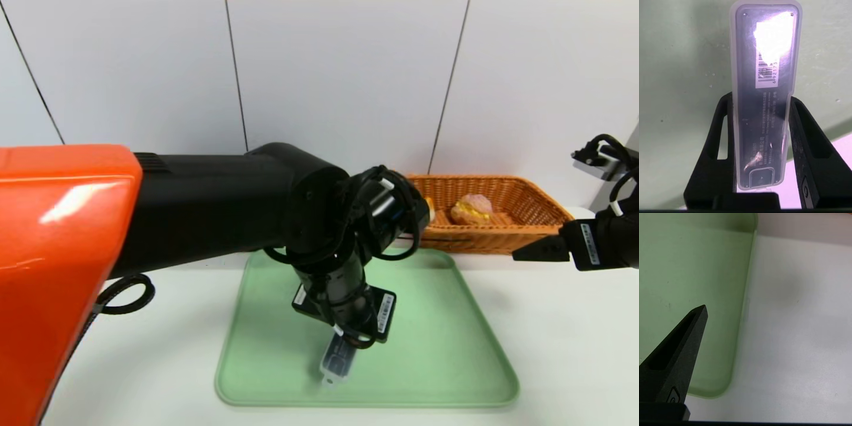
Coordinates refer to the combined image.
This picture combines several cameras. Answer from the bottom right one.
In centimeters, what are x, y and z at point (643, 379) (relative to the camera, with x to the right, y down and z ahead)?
(-3.6, 2.1, 7.1)

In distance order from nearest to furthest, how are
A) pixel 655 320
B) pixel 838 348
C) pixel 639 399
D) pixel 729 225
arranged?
pixel 639 399, pixel 838 348, pixel 729 225, pixel 655 320

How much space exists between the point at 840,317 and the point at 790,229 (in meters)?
0.133

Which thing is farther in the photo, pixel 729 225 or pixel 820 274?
pixel 729 225

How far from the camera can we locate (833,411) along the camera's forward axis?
9.45 inches

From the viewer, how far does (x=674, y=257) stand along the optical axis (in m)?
0.278

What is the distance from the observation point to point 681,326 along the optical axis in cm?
9.8

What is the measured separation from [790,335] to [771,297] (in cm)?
5.6

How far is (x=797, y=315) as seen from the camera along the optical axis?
24.8 cm

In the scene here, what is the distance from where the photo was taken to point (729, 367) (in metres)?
0.266

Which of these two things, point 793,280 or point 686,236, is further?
point 686,236

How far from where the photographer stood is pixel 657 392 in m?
0.066

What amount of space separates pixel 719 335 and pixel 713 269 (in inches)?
3.56

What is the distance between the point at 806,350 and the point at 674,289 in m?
0.200

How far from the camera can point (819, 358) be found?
0.243 m

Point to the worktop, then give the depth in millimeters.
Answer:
[809,346], 245 millimeters

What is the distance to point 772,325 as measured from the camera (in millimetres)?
254

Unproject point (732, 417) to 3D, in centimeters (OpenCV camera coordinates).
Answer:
(-1.7, 13.6, 26.7)
